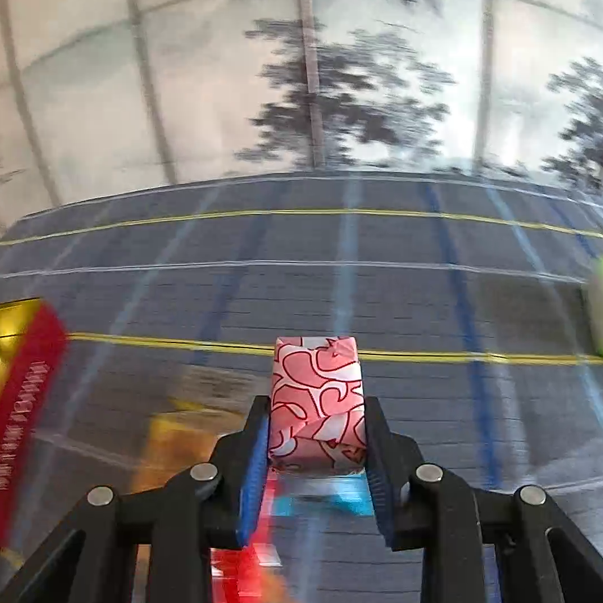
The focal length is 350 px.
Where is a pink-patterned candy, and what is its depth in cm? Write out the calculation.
Location: (316, 380)
Endpoints: (271, 404), (363, 406)
Size in the image = √((363 − 271)² + (406 − 404)²) = 92 px
Physical size ≈ 2.9 cm
Depth = focal length × physical size / size in the image = 350 × 2.9 / 92 = 11.0 cm
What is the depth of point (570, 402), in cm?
19.8
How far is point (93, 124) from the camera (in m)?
0.832
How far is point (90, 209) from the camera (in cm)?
51.9
